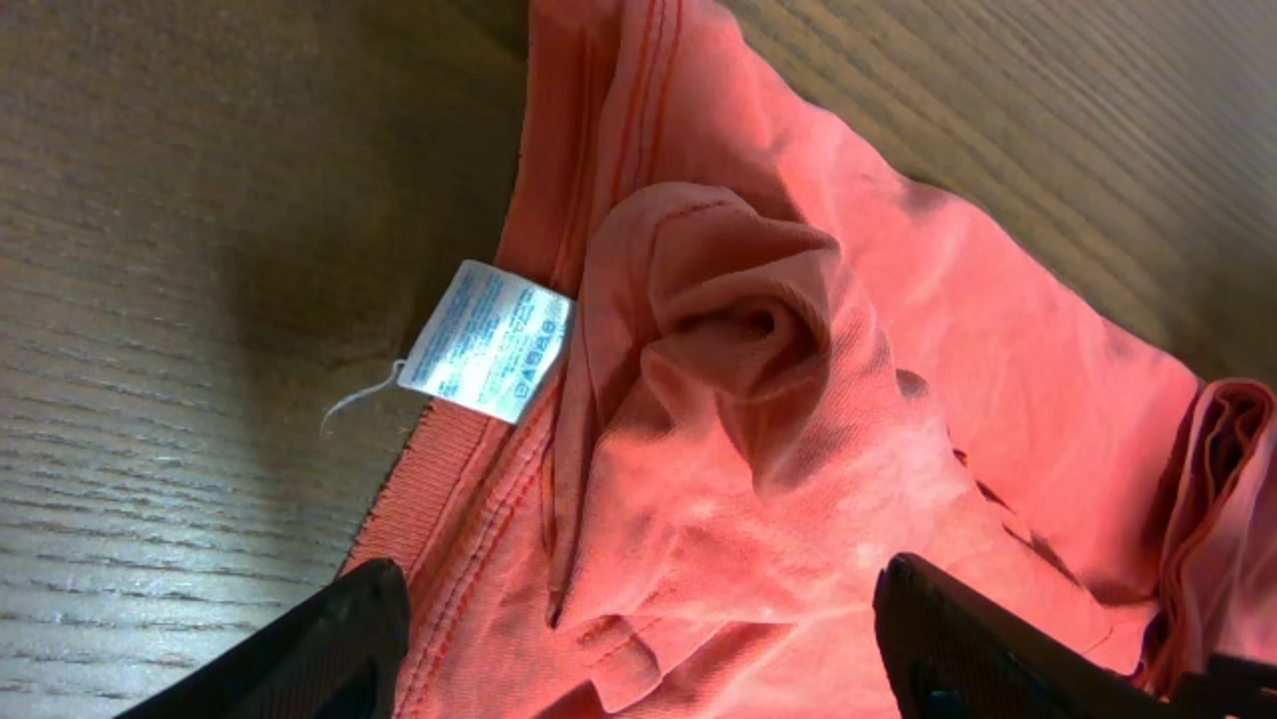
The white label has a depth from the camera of 0.144 metres.
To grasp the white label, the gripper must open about 0.028 metres.
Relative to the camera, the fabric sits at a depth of 0.135 metres.
